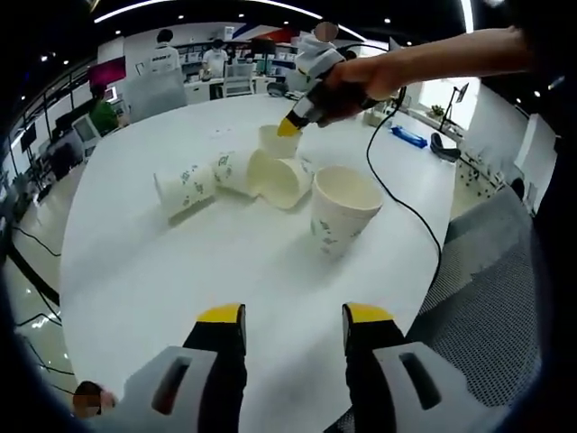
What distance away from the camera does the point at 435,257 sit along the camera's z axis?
24.6 centimetres

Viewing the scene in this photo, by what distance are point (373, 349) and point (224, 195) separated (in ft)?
0.95

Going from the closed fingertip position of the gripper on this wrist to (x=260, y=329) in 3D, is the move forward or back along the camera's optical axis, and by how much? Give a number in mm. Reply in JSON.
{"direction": "forward", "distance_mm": 37}

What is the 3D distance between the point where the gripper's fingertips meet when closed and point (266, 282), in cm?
8.3

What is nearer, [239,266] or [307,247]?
[239,266]

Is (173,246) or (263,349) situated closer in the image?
(263,349)

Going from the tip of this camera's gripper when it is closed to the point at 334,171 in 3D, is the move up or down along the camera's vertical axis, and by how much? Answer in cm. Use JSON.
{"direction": "up", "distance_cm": 10.1}

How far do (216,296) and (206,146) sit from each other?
0.38 m

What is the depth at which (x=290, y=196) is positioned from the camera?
0.877ft

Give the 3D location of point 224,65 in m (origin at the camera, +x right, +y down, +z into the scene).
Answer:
(-1.415, -3.096, 2.796)

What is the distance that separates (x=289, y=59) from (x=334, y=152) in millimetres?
5719

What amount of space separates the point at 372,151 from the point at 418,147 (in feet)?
1.21

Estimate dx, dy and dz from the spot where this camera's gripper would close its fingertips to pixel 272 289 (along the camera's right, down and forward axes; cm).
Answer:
(-1.9, 2.8, 7.1)

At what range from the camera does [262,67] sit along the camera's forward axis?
3202 mm

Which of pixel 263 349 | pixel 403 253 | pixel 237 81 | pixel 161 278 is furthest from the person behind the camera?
pixel 237 81

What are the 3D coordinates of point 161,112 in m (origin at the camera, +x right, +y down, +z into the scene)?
(-0.940, -0.747, 0.970)

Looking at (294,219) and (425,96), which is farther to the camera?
(425,96)

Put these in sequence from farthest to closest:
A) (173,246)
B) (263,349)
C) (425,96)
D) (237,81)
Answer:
(425,96) → (237,81) → (173,246) → (263,349)

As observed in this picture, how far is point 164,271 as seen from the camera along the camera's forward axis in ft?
0.61

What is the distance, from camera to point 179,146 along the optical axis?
1.359 feet

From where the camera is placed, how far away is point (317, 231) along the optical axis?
0.20 metres

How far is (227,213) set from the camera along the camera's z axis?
10.50 inches

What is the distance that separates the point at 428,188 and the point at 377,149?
0.671 feet

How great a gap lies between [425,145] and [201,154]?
0.86 meters

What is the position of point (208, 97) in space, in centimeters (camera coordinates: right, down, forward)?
(-123.1, -173.2, 218.8)

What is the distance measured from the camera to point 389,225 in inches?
11.26

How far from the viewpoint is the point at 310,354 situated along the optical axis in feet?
0.49
